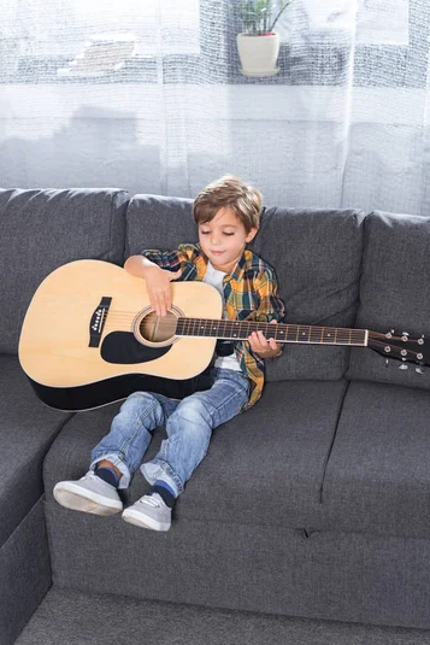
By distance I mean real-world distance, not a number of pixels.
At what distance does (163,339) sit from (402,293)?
0.62 meters

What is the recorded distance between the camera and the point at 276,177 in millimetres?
2804

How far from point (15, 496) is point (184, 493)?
1.25 feet

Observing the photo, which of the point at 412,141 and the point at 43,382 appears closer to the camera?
the point at 43,382

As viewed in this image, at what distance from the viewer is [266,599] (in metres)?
2.14

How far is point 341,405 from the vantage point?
2.29 meters

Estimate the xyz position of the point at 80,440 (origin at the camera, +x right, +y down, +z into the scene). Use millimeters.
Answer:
(-317, 277, 2176)

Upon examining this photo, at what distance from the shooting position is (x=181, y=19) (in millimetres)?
2716

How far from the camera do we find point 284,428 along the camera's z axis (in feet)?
7.13

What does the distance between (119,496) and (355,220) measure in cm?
93

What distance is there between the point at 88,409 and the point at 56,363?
0.47 ft

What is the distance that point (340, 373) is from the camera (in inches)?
94.6

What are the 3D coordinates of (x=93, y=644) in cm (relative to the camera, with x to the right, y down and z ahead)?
(-28, 74, 212)

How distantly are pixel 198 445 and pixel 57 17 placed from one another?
1489 mm

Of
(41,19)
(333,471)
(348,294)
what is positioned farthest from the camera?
(41,19)

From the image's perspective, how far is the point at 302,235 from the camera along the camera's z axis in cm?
240

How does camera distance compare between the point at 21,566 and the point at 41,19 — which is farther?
the point at 41,19

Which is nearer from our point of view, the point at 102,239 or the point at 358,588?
the point at 358,588

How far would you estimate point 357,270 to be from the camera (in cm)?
240

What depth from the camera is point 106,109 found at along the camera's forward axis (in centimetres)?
287

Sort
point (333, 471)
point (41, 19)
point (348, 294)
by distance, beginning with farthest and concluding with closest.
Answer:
point (41, 19)
point (348, 294)
point (333, 471)

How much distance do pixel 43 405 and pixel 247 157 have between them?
1000 millimetres

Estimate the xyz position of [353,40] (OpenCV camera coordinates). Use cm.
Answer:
(39, -79, 259)
